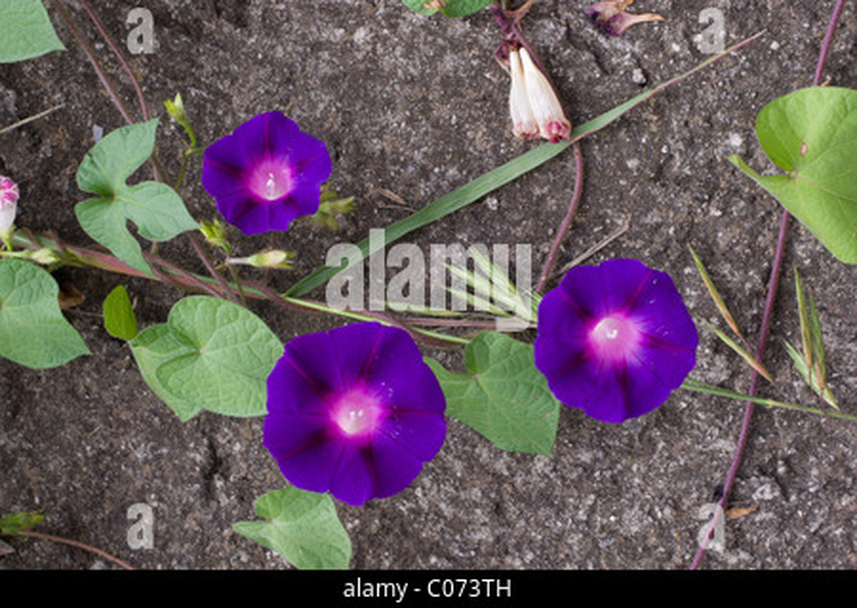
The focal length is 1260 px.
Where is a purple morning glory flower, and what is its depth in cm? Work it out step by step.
Location: (353, 412)
Opposite edges: (265, 437), (440, 389)
Size in the image = sqrt((440 - 265)^2 + (437 - 389)^2) = 181 px
Real size ≈ 5.9 cm
Distance from the camera = focal length * real size / size in the image = 1260 * 5.9 / 181 = 41.1 cm
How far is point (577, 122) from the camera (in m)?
0.457
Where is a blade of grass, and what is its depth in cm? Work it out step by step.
Location: (496, 178)
Opposite edges: (290, 292), (762, 33)
Size in the image = sqrt((762 - 290)^2 + (292 - 33)^2) = 538 px
Real size ≈ 19.6 cm
Distance from the camera = focal length * real size / size in the image = 1260 * 19.6 / 538 = 45.9 cm
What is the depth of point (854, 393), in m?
0.453
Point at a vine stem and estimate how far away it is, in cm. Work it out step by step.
Location: (564, 223)
Opposite edges: (541, 292), (579, 143)
Size in the image = sqrt((579 - 541)^2 + (292 - 143)^2) = 154 px
Real size ≈ 5.5 cm
Distance from the camera = focal length * real size / size in the image = 1260 * 5.5 / 154 = 45.0 cm
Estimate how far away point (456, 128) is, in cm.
46.3
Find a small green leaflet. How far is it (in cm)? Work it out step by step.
Location: (128, 199)
Opposite edges: (113, 132), (147, 273)
Size in the image = sqrt((147 - 113)^2 + (273 - 132)^2) = 145 px
Real size ≈ 4.8 cm
Distance from the camera = focal length * real size / size in the image = 1260 * 4.8 / 145 = 41.7 cm
